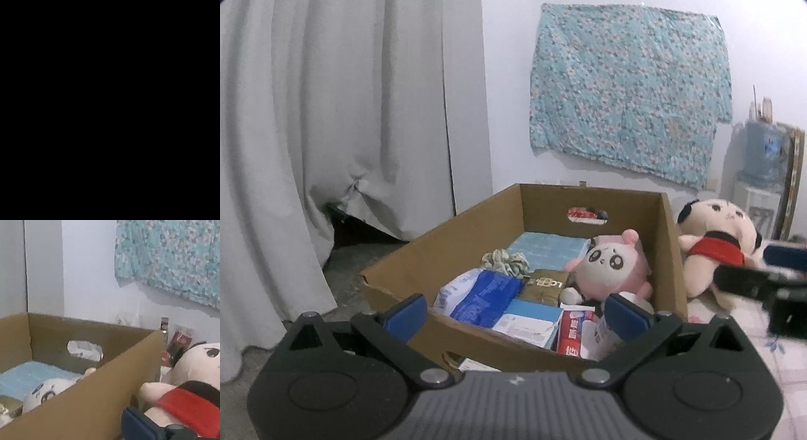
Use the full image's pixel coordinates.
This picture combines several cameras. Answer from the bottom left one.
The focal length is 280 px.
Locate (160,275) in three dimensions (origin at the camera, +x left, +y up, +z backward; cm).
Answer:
(-32.6, 34.3, -175.6)

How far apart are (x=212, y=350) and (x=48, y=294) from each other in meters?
1.295

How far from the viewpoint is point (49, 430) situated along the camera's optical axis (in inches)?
8.24

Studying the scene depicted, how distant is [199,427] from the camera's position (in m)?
0.253

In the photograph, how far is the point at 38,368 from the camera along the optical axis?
505 mm

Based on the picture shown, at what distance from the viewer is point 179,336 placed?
1806mm

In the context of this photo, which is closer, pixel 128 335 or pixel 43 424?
pixel 43 424

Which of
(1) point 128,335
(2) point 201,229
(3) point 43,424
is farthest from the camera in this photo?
(2) point 201,229

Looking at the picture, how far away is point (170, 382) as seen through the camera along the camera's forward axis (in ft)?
1.154

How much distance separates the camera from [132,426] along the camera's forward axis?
0.356 feet

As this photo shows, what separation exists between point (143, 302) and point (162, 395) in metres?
1.611

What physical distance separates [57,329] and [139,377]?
0.217m

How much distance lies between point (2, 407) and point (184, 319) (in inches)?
61.59

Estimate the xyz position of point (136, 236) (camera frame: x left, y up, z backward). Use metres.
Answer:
(-0.191, 0.602, -1.781)

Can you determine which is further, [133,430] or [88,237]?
[88,237]

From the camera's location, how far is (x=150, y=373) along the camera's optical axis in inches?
14.72

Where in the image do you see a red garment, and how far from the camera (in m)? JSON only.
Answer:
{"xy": [212, 394], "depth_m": 0.279}

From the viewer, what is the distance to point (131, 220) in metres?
1.773
